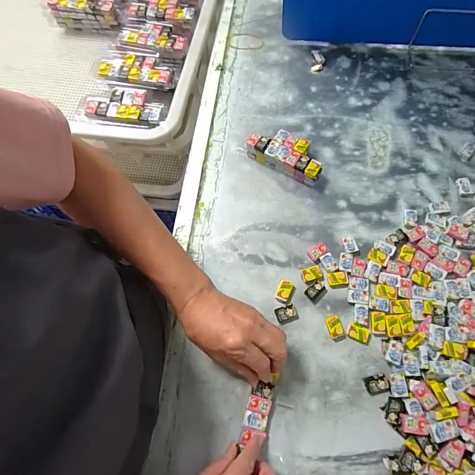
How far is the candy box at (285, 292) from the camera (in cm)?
42.3
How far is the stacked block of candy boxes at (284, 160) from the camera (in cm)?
48.9
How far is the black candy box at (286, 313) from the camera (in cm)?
41.4
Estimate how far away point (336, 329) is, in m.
0.403
